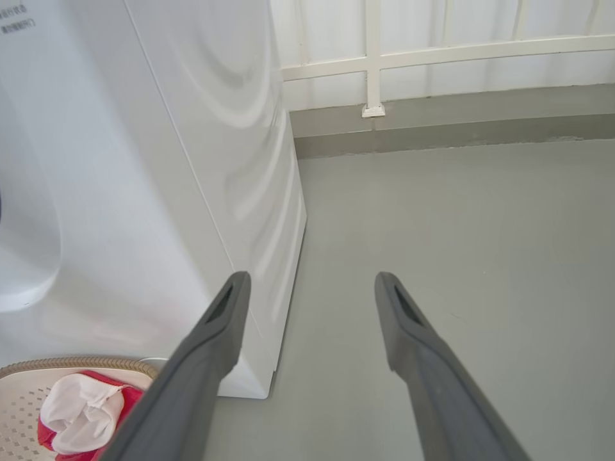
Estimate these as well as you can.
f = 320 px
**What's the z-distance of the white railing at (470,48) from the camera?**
Roughly 883 millimeters.

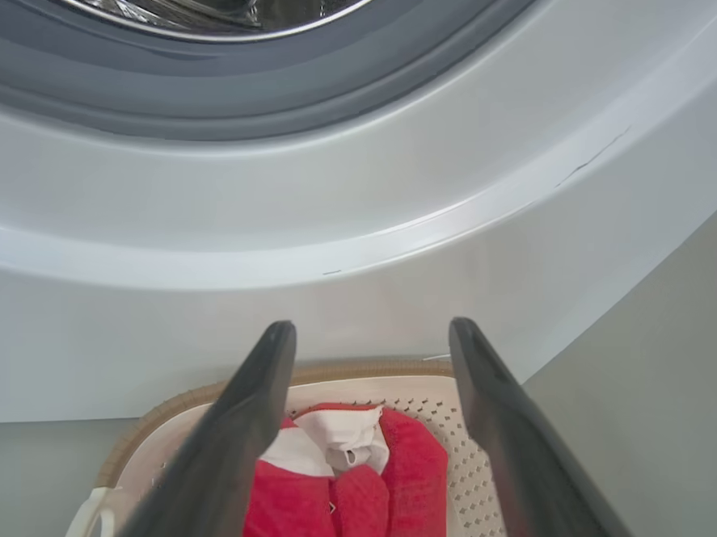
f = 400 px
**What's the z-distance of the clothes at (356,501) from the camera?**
Roughly 306 millimeters.

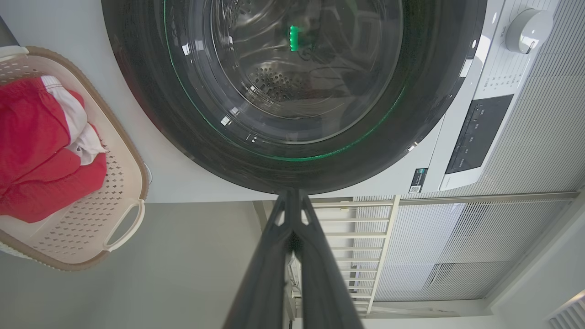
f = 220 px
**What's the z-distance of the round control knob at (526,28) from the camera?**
Roughly 289 millimeters.

